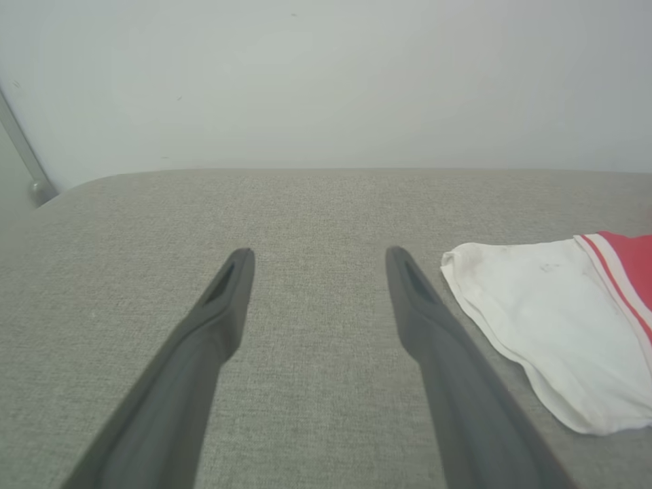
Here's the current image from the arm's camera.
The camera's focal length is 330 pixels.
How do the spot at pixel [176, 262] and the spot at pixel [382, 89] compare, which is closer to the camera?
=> spot at pixel [176, 262]
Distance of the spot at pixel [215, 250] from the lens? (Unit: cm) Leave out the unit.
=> 28.0
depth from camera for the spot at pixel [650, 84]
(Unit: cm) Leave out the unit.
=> 50.2
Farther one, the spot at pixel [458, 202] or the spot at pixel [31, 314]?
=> spot at pixel [458, 202]
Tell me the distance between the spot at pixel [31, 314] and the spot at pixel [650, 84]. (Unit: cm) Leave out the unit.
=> 85.3
